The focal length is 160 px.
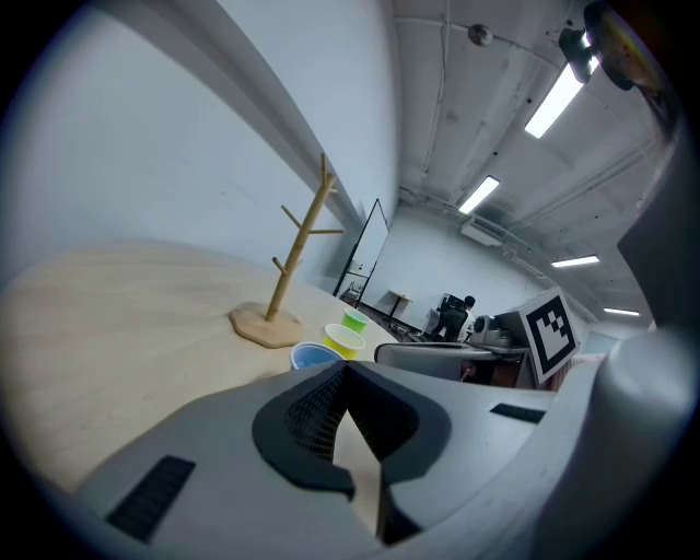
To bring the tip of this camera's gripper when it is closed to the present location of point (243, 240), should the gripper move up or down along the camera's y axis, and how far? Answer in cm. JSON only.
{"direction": "up", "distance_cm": 24.5}

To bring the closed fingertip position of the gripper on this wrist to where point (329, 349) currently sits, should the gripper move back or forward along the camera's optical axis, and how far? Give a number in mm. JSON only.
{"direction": "forward", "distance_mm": 102}

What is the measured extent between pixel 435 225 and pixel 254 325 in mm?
4613

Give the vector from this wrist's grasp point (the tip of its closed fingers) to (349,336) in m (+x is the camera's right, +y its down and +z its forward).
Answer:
(0.000, 0.061, 0.187)

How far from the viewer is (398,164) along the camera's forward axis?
8.279ft

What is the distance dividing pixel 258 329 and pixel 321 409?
26.5 centimetres

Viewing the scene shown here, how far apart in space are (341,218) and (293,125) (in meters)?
1.224

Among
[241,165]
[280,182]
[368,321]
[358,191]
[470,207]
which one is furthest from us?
[470,207]

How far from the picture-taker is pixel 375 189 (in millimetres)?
1991

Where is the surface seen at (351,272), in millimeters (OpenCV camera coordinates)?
(72, -26, 1860)

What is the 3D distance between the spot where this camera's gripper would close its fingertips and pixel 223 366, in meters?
0.198

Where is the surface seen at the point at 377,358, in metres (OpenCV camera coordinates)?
(0.032, 0.082, 0.152)

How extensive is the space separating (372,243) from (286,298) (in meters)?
1.824

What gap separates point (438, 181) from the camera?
2.827 meters

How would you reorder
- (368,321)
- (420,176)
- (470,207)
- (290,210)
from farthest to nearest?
(420,176) → (470,207) → (290,210) → (368,321)

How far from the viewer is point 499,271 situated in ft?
11.178

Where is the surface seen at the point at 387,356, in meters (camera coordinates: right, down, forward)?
(0.041, 0.077, 0.146)

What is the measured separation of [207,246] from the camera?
62.5 cm

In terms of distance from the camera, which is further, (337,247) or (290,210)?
(337,247)

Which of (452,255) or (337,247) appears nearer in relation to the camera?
(337,247)

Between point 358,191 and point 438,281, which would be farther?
point 438,281

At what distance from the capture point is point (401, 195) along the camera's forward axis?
3786 mm

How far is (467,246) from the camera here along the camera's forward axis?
366.2 cm

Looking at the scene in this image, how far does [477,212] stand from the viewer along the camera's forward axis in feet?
10.174

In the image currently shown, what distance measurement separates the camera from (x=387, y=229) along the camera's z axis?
2.690m

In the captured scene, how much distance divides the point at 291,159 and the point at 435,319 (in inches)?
163.72

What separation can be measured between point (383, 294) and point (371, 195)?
2704 mm
